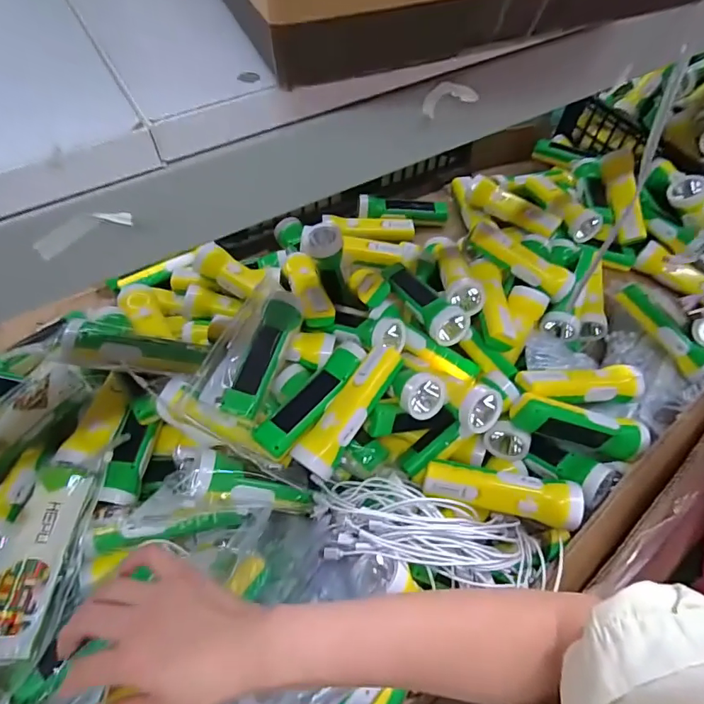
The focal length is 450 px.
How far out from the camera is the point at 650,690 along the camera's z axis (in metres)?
0.210

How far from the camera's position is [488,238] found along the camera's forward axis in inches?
25.74

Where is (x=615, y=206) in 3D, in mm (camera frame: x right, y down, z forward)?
(447, -247, 771)

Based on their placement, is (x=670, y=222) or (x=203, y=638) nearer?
(x=203, y=638)

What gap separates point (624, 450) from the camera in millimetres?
547

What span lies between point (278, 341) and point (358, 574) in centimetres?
27.0

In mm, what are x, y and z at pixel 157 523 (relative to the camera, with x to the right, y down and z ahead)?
(-207, 182, 483)

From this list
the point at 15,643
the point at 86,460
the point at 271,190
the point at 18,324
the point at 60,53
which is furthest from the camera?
the point at 18,324

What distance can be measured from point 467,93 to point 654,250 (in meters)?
0.715

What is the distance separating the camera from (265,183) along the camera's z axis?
19.6cm

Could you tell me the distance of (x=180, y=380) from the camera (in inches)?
20.17

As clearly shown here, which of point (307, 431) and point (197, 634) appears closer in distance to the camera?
point (197, 634)

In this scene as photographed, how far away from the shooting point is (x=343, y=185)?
21.7 cm

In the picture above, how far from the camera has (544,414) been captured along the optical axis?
512 mm

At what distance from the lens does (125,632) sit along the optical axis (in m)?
0.288

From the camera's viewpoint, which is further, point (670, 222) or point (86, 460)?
point (670, 222)

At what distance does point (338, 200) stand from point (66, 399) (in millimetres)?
539

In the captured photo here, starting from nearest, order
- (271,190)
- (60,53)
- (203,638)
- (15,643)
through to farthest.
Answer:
(271,190), (60,53), (203,638), (15,643)

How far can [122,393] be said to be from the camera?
1.869 ft

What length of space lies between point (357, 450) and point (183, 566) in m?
0.251

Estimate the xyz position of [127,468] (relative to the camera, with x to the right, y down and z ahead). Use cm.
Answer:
(-27.3, 14.1, 55.0)

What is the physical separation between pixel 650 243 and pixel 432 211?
369 millimetres

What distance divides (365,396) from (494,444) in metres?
0.176
